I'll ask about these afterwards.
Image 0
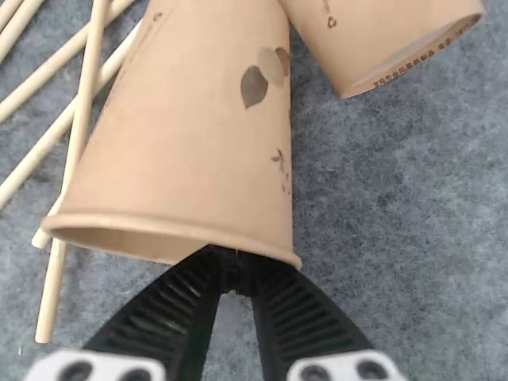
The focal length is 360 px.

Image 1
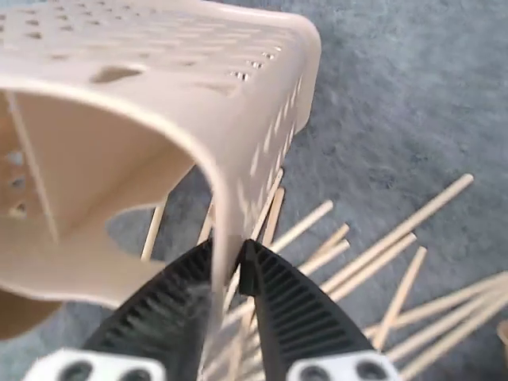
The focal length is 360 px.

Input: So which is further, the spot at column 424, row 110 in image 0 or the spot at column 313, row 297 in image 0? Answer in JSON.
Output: {"value": "spot at column 424, row 110 in image 0"}
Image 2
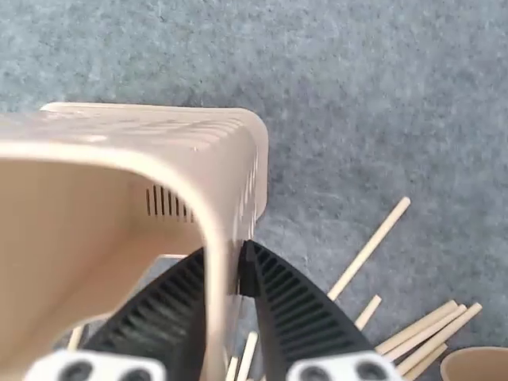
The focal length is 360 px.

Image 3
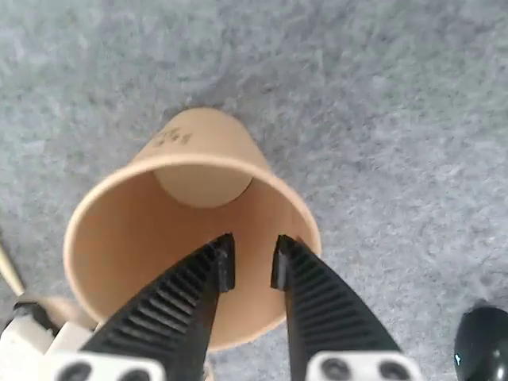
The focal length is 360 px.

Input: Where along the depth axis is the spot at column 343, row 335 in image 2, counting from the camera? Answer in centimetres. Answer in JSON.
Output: {"value_cm": 8.5}
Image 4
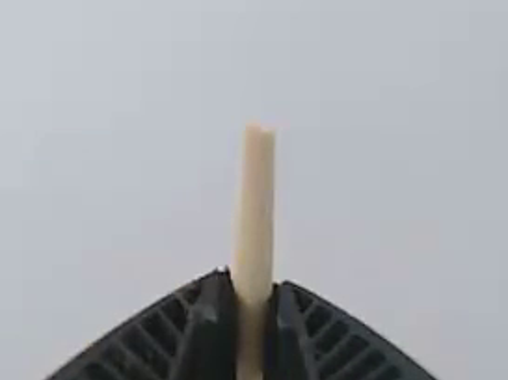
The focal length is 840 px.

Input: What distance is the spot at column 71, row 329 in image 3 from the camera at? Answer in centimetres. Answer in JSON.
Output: {"value_cm": 22.4}
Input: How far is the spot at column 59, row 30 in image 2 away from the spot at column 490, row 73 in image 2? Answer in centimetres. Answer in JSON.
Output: {"value_cm": 29.3}
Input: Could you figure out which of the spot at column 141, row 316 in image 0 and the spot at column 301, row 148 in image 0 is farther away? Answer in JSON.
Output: {"value": "spot at column 301, row 148 in image 0"}
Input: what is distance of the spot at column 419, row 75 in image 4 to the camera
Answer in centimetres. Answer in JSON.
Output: {"value_cm": 44.3}
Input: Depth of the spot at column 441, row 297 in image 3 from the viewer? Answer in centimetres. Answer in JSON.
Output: {"value_cm": 22.8}
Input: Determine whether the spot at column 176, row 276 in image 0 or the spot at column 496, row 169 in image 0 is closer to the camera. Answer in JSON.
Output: {"value": "spot at column 176, row 276 in image 0"}
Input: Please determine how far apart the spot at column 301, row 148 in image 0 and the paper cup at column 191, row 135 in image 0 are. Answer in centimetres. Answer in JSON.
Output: {"value_cm": 7.7}
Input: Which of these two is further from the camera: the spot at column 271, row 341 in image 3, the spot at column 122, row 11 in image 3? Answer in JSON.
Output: {"value": "spot at column 271, row 341 in image 3"}
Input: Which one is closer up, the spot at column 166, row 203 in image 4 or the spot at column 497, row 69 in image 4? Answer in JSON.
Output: {"value": "spot at column 497, row 69 in image 4"}
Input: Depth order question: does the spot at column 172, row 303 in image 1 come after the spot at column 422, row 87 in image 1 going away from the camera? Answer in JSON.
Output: {"value": false}
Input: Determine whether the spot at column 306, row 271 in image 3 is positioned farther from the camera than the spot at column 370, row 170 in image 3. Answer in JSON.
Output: {"value": false}
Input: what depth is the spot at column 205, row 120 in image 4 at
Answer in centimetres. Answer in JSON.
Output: {"value_cm": 49.8}
